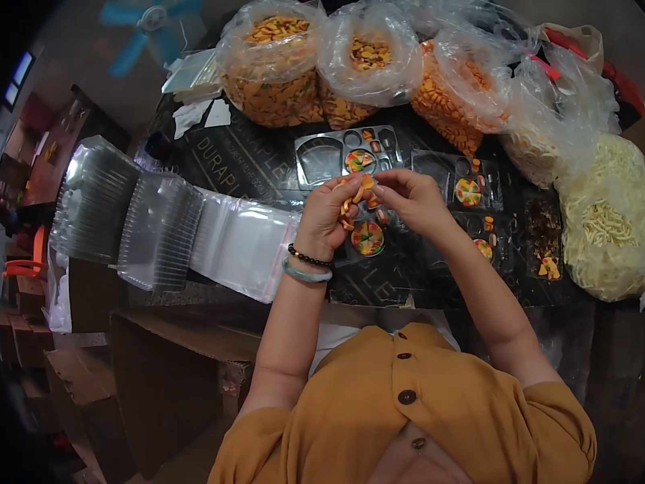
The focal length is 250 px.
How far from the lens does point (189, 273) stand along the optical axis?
44.8cm

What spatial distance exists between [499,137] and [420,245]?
325mm

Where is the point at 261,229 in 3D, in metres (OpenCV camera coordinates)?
(-0.109, -0.022, 0.436)

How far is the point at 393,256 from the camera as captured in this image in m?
0.414

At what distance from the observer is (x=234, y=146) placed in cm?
49.6

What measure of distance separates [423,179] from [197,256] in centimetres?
42.5

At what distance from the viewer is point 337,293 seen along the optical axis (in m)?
0.414

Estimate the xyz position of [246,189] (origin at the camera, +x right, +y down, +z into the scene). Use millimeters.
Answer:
(-152, -102, 468)

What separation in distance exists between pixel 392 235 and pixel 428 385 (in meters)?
0.261

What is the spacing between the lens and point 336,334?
480 millimetres

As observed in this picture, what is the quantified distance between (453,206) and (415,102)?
226 millimetres

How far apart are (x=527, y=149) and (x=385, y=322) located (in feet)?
1.539

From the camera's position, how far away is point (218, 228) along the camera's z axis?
1.485ft

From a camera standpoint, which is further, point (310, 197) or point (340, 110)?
point (340, 110)

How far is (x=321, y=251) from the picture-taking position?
0.322 m

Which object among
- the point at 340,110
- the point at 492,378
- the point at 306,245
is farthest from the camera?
the point at 340,110

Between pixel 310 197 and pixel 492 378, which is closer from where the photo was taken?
pixel 492 378

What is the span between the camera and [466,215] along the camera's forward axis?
0.409 meters

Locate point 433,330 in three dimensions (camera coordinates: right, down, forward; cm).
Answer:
(21.0, 17.4, 42.3)

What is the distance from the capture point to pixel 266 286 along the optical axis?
42.1cm

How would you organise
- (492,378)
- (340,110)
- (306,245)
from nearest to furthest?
(492,378)
(306,245)
(340,110)

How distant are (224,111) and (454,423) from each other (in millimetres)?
706
